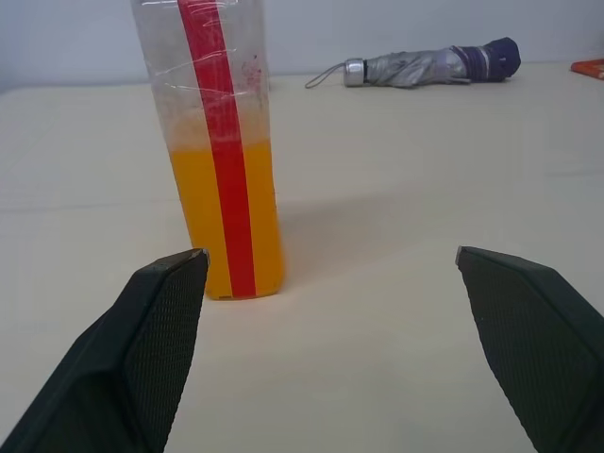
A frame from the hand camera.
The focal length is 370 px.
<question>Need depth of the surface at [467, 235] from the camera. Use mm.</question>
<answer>I'd estimate 225 millimetres.</answer>
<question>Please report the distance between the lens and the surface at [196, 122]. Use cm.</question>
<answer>Approximately 14.6 centimetres.</answer>
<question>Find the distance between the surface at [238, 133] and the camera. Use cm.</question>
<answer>Its depth is about 15.0 centimetres.</answer>
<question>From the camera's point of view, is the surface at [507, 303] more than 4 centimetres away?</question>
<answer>Yes</answer>
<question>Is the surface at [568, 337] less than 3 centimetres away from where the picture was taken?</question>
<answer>No</answer>
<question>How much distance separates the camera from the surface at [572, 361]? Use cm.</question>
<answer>I'd say 6.1 centimetres.</answer>
